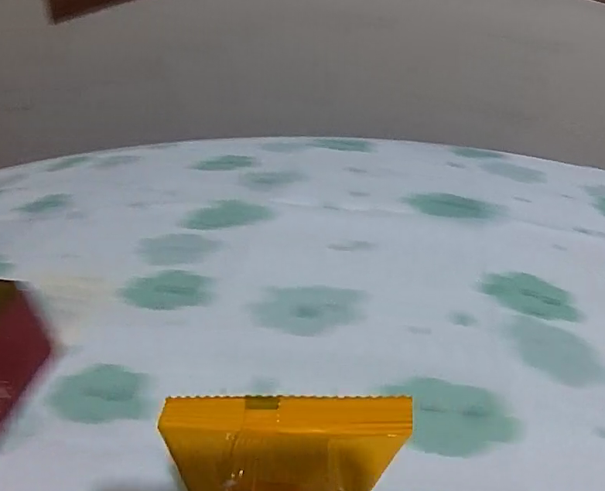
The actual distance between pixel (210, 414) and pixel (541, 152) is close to 118.6 cm.
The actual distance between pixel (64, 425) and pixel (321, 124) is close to 106.0 cm.
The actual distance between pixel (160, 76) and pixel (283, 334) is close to 111.5 cm.
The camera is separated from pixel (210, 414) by 10.7 cm.
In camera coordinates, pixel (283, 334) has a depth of 26.1 cm.
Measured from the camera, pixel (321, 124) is 118.2 cm away.
